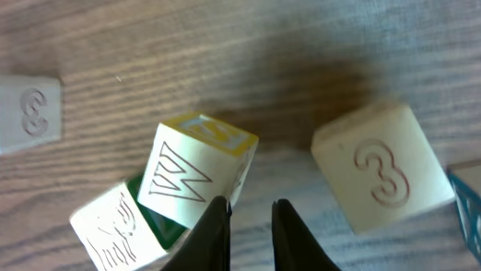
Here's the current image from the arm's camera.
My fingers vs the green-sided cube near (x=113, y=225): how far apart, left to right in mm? Approximately 54 mm to the left.
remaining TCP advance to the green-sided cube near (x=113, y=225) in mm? The green-sided cube near (x=113, y=225): 10 mm.
